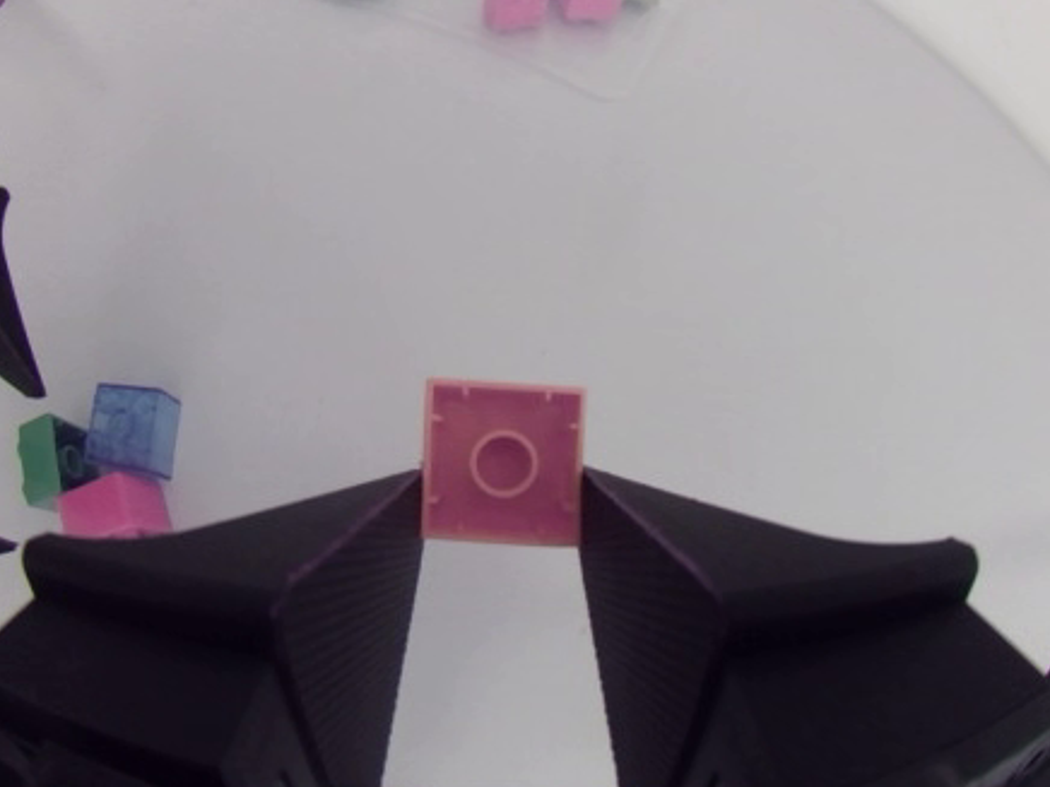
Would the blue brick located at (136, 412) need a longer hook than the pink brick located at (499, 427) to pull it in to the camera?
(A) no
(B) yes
B
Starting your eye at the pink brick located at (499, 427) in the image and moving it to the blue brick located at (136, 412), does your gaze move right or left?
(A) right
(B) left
B
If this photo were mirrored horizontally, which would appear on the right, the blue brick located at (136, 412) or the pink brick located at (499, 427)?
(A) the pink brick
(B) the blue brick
B
